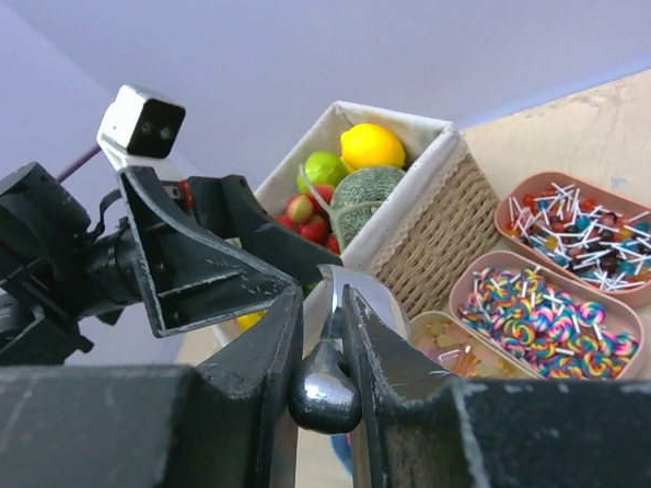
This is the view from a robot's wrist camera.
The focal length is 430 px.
**Question:** I need to know: is the spot at (120, 245) over 0.53 m from the camera?
A: No B: Yes
**Answer:** A

**Question:** Which of these two is further from the camera: the spot at (370, 99), the spot at (508, 240)?
A: the spot at (370, 99) B: the spot at (508, 240)
**Answer:** A

**Question:** I'd like the distance from the camera to the spot at (272, 276).
A: 0.519 m B: 0.242 m C: 1.114 m
**Answer:** B

**Question:** Which one is closer to the lens, the spot at (478, 185) or the spot at (81, 304), in this image?
A: the spot at (478, 185) B: the spot at (81, 304)
**Answer:** B

**Question:** How far is the spot at (345, 7) from where the picture was taken?
A: 0.900 m B: 0.614 m
**Answer:** B

